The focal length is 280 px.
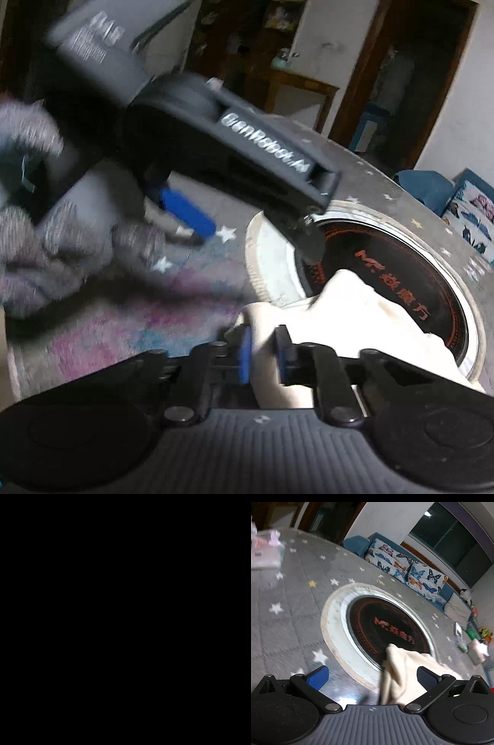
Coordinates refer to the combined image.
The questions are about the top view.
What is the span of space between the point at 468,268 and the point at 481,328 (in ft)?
0.483

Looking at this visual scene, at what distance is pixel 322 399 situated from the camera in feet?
0.194

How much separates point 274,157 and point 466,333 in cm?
32.0

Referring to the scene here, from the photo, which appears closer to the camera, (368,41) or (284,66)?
(368,41)

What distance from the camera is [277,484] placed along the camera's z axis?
0.034 meters

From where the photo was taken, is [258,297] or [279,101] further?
[279,101]

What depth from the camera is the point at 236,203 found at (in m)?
0.327

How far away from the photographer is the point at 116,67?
0.082m

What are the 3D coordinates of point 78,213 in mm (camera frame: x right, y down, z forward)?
(-71, -15, 104)

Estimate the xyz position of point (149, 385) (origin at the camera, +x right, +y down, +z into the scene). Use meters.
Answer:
(-0.027, 0.037, 0.067)

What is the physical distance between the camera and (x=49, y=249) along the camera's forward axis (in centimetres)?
9.0

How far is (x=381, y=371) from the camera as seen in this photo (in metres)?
0.070

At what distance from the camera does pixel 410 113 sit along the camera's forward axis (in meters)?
2.953

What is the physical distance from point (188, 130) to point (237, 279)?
15.7 cm

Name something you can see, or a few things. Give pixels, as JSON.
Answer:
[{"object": "cream garment", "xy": [369, 327]}]

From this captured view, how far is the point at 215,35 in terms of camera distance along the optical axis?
3.251 meters

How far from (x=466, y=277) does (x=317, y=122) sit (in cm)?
247.7

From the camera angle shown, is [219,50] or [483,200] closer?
[483,200]
